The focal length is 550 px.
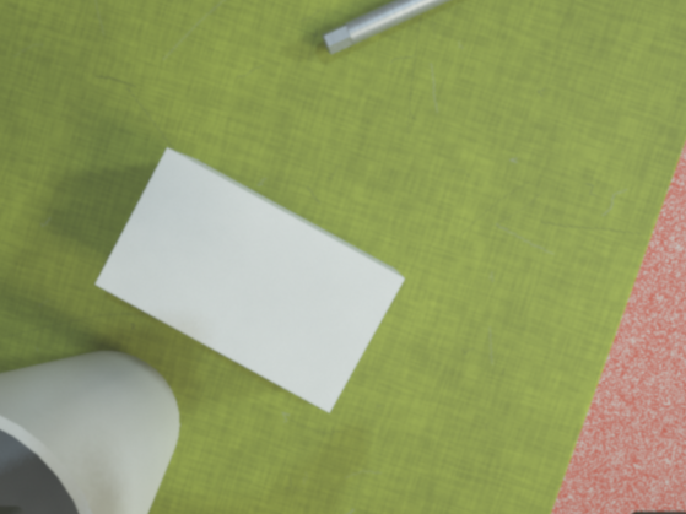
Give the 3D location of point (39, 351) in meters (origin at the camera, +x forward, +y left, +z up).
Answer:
(0.236, 0.131, -0.041)

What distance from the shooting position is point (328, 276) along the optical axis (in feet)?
0.639

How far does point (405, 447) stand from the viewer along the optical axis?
0.238 m

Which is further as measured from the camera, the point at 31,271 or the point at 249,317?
the point at 31,271

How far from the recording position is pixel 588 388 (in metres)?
0.235

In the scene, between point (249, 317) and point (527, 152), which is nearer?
point (249, 317)

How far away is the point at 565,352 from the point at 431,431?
6.6cm

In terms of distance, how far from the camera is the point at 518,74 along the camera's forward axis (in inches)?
8.92

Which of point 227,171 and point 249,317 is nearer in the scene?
point 249,317

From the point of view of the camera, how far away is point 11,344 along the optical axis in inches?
9.29

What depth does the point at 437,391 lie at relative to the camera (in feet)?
0.774

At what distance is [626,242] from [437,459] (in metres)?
0.122

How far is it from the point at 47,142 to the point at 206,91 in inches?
2.81

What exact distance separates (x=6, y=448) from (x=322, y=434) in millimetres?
125

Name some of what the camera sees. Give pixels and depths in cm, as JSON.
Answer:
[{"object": "cup", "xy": [76, 432], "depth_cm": 14.9}, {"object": "block", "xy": [249, 279], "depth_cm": 19.5}]

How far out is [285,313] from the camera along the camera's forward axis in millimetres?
196

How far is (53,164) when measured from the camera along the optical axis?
0.231 meters

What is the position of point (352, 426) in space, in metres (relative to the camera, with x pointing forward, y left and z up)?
(0.237, -0.004, -0.073)
